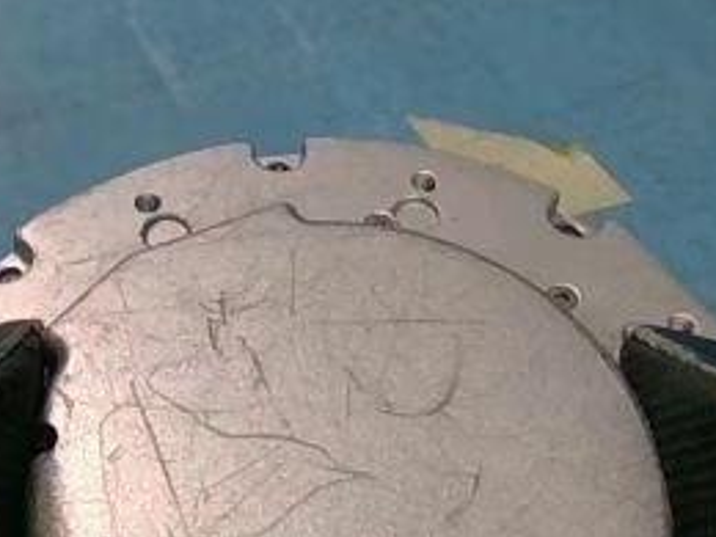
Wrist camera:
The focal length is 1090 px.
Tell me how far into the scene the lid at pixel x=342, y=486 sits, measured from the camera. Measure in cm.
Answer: Its depth is about 8.9 centimetres.
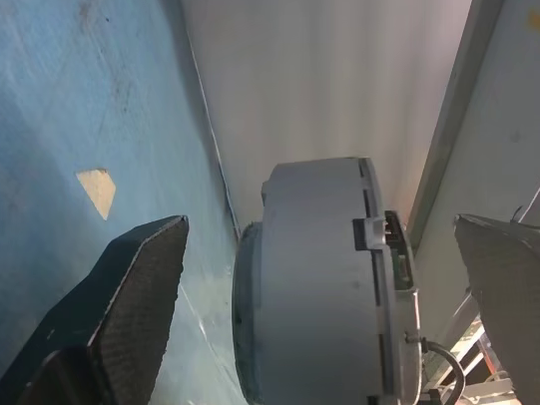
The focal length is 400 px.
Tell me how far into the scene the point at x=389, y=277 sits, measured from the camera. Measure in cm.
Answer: Its depth is about 8.7 centimetres.
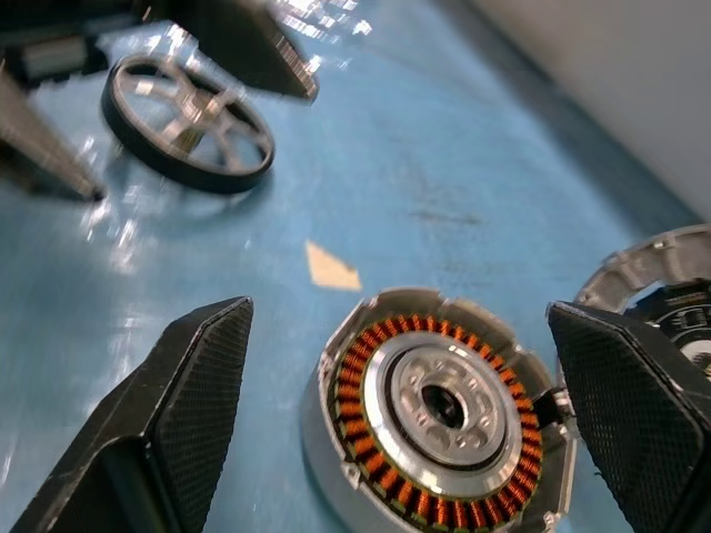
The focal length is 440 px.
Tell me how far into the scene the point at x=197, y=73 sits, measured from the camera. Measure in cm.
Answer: Its depth is about 23.5 centimetres.
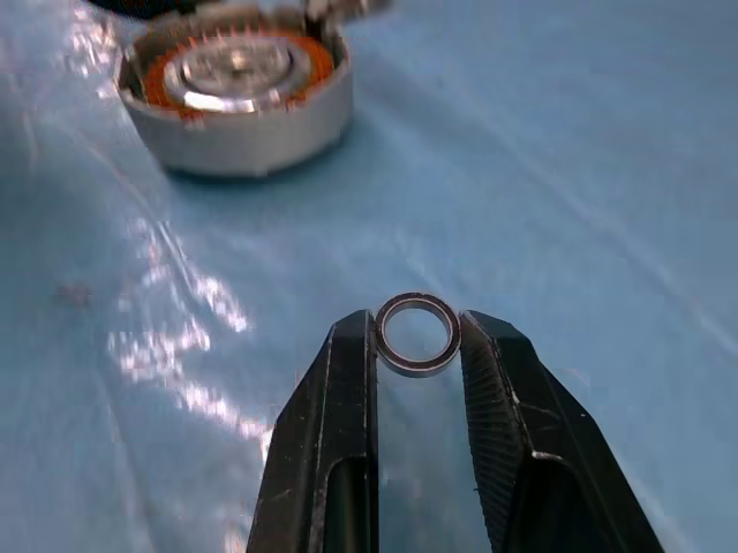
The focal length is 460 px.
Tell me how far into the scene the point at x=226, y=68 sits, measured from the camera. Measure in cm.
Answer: Its depth is about 17.6 centimetres.
